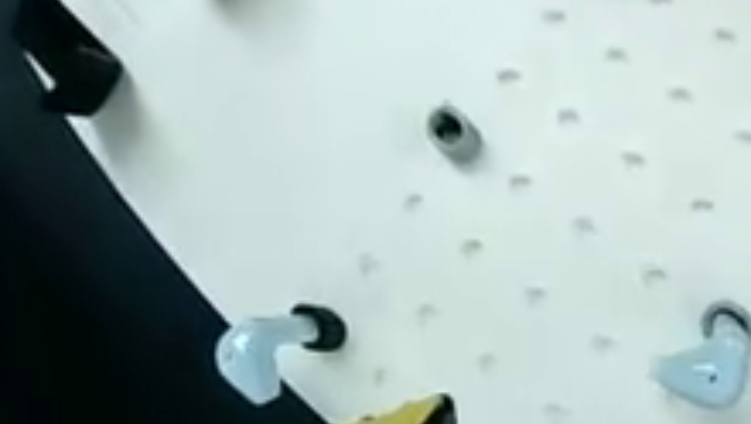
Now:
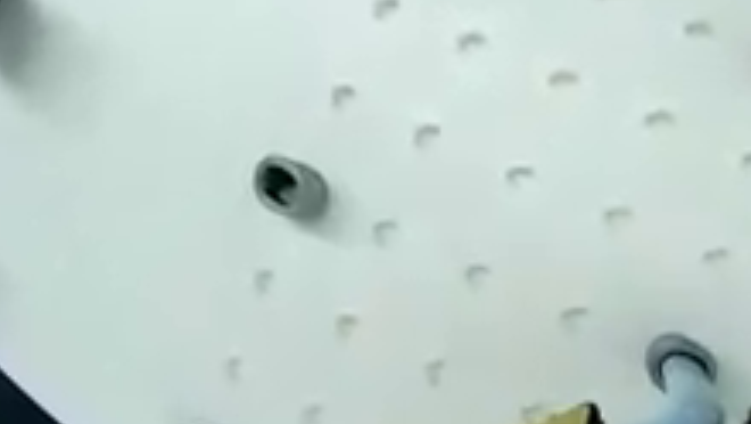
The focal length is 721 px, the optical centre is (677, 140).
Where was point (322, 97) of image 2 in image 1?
[490, 74]
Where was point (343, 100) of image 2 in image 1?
[506, 79]
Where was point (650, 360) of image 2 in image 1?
[705, 317]
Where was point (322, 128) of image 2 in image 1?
[486, 96]
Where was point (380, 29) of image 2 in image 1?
[545, 32]
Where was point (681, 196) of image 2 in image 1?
out of view
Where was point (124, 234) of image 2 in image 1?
[299, 145]
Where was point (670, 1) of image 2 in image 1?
out of view
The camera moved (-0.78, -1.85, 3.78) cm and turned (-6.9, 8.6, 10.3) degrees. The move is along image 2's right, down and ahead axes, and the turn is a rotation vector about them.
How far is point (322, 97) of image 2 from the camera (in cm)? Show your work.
In image 1: (490, 74)
Lens distortion: too large to triangulate
Estimated depth ≈ 13.1 cm
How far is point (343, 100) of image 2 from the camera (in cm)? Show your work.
In image 1: (506, 79)
Lens distortion: too large to triangulate
Estimated depth ≈ 13.2 cm
